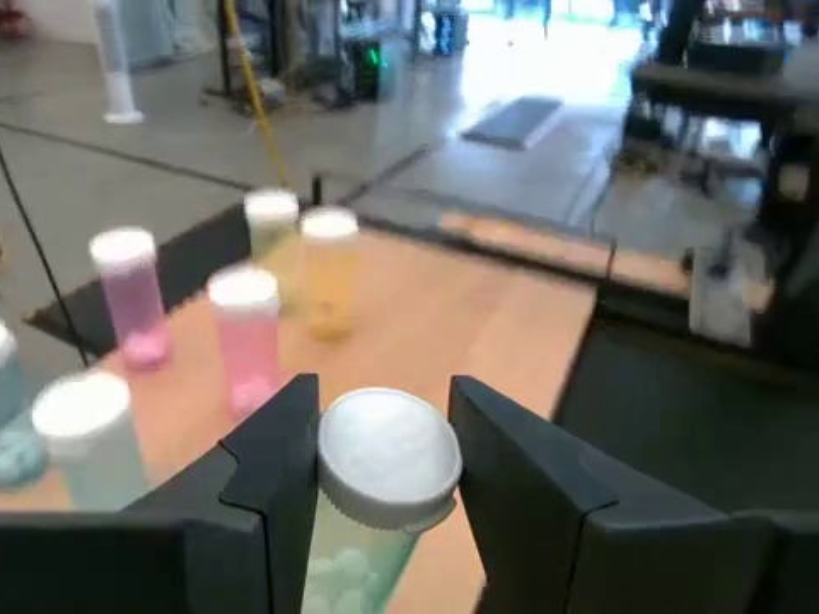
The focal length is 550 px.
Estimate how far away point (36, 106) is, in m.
4.287
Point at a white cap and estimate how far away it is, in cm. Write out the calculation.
Pixel: (388, 442)
Endpoints: (390, 389), (390, 529)
Span in the image = 529 - 389 = 140 px
True span ~ 2.5 cm
Depth = focal length * true span / span in the image = 550 * 2.5 / 140 = 9.8 cm
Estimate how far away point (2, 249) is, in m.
2.390
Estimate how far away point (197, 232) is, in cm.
253.5
